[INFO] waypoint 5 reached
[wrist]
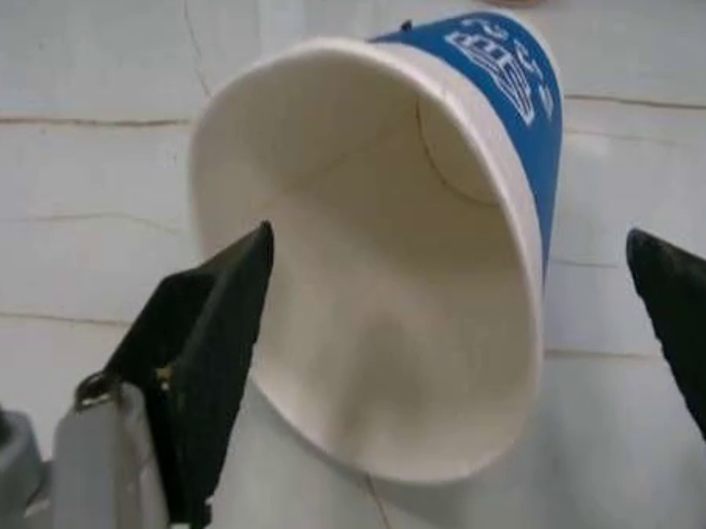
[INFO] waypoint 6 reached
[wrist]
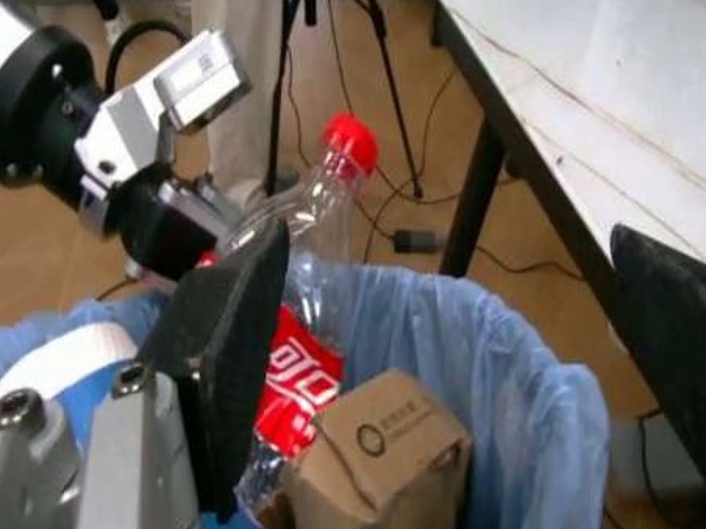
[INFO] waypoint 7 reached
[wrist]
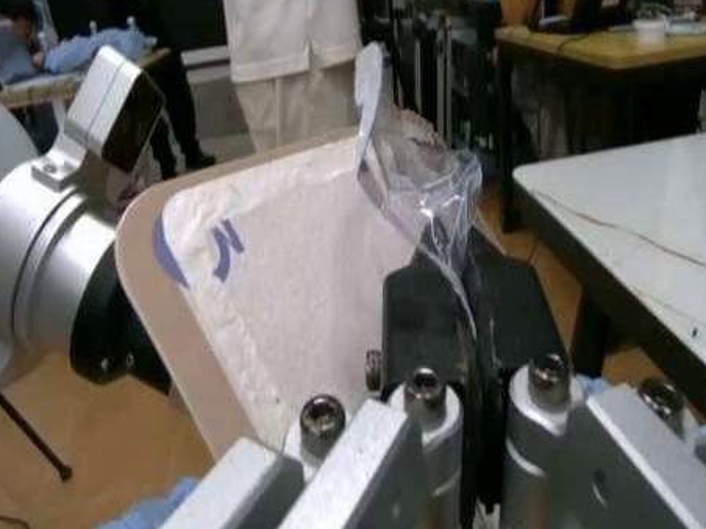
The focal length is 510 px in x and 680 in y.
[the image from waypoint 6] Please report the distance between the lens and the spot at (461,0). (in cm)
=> 64.4
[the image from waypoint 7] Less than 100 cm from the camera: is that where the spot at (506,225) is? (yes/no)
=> no
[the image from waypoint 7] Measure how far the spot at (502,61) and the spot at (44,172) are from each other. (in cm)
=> 229.9
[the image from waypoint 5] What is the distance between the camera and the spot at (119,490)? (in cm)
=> 7.0
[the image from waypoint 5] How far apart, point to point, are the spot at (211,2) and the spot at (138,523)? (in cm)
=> 34.1
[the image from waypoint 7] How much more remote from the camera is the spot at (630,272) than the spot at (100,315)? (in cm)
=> 16.0
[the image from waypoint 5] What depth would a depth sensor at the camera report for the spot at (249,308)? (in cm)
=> 11.1
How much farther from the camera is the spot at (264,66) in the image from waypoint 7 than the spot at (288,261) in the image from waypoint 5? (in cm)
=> 100.8
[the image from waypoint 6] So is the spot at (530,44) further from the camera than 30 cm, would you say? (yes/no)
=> yes
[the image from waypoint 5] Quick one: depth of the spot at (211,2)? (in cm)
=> 36.3
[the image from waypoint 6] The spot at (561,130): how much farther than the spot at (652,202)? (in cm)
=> 6.6
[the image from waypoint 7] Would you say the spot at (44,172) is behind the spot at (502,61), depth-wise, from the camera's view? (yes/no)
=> no
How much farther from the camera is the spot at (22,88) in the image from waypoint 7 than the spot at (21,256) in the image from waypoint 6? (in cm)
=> 80.0
